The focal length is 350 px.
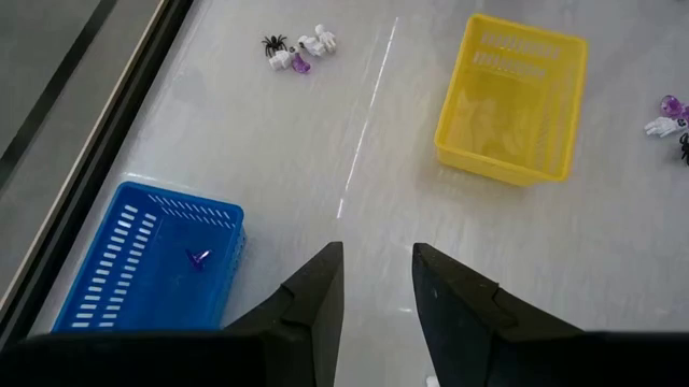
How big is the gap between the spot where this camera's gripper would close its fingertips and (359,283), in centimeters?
21.6

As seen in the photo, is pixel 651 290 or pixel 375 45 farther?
pixel 375 45

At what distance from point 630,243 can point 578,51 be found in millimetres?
186

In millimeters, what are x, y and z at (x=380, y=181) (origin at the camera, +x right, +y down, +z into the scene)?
(33, -16, 347)

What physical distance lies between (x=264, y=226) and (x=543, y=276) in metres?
0.262

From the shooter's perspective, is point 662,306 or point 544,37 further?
point 544,37

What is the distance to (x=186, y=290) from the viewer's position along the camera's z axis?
12.52 inches

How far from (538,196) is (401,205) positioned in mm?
134

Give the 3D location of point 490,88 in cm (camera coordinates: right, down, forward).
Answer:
(15.3, -11.7, 37.3)

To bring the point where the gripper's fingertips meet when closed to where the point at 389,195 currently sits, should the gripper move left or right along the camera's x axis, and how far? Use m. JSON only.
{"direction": "right", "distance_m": 0.031}

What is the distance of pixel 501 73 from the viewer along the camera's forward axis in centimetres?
37.8

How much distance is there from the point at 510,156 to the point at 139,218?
360mm

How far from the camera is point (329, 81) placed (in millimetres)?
385

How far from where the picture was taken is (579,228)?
0.326 metres

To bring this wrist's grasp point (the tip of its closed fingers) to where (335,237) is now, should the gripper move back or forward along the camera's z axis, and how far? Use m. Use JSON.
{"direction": "forward", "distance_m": 0.222}

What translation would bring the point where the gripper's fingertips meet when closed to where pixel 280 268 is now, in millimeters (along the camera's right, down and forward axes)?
(-72, 47, 214)

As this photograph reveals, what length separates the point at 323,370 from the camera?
2.72 inches

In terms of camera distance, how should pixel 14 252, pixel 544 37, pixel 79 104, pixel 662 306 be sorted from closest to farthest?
pixel 662 306 → pixel 544 37 → pixel 14 252 → pixel 79 104

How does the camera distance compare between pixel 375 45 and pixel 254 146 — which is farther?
pixel 375 45

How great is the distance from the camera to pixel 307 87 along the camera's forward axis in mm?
383

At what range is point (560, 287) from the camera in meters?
0.310

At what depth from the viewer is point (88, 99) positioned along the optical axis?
140.9cm

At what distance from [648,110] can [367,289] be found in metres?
0.348

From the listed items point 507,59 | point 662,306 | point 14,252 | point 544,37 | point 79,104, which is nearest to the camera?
point 662,306

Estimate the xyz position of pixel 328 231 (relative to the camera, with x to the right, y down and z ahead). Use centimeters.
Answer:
(-1.8, 3.3, 33.3)

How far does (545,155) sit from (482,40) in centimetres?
14.0

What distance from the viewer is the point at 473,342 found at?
66 mm
